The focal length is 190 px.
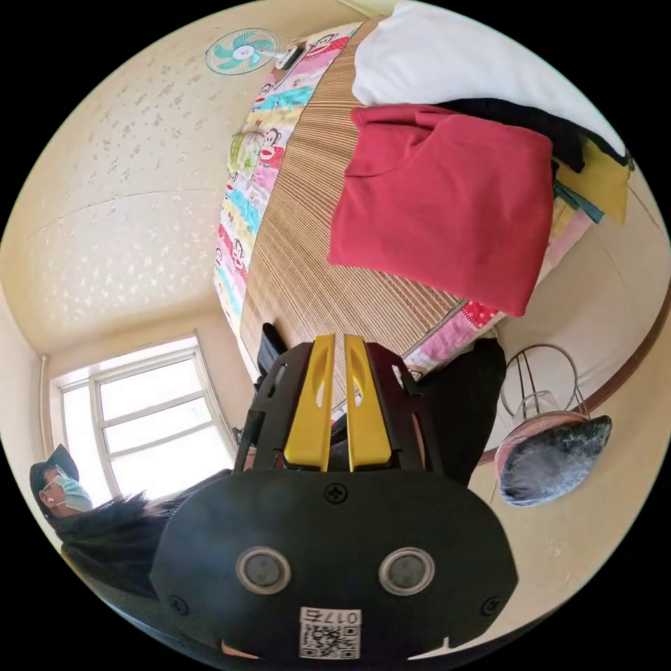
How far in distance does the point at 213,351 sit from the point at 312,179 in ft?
5.498

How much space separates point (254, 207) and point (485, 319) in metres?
1.024

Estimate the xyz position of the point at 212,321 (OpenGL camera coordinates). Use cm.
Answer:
(-125.6, 22.2, -176.9)

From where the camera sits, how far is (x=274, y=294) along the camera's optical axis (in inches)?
30.85

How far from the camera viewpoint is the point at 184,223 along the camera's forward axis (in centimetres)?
103.1

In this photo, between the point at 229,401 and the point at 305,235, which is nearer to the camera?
the point at 305,235

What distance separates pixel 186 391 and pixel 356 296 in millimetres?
1933

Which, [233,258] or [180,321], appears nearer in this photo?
[233,258]

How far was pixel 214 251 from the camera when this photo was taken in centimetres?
139.5

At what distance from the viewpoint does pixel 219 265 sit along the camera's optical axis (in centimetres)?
136.2

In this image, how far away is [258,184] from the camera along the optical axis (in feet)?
2.314

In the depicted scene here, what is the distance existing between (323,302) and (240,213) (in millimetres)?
867

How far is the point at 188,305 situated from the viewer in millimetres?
1656

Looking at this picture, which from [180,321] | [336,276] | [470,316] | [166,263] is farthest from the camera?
[180,321]

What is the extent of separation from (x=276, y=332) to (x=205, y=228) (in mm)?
1179

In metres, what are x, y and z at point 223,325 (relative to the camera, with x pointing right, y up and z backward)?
(-1.129, 0.178, -1.791)

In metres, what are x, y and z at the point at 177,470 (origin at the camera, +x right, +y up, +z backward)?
(-1.366, -1.103, -1.157)

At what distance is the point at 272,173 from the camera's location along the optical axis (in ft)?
1.999

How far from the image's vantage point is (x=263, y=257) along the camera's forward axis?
787 millimetres

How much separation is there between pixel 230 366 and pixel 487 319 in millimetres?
1830

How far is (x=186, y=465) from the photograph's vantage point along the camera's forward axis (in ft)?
3.982

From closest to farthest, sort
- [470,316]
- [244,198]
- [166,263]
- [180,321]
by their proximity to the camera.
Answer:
[470,316]
[244,198]
[166,263]
[180,321]

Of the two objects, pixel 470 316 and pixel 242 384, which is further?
pixel 242 384
